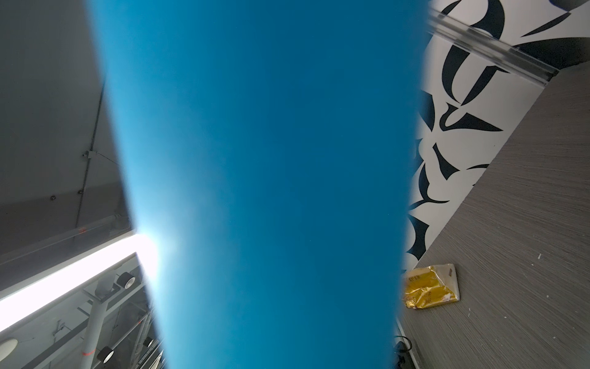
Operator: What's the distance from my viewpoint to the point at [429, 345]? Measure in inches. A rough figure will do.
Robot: I'd estimate 19 in.
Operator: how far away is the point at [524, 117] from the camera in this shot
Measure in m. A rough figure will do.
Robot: Somewhere near 0.53 m.
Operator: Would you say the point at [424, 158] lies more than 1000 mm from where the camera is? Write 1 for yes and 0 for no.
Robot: 0
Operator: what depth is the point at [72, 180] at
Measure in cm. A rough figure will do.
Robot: The point at [72, 180] sits about 234 cm away.
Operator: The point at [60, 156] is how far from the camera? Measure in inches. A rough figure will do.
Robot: I'd say 84 in.
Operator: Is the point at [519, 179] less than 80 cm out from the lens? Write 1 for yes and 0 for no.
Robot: 1
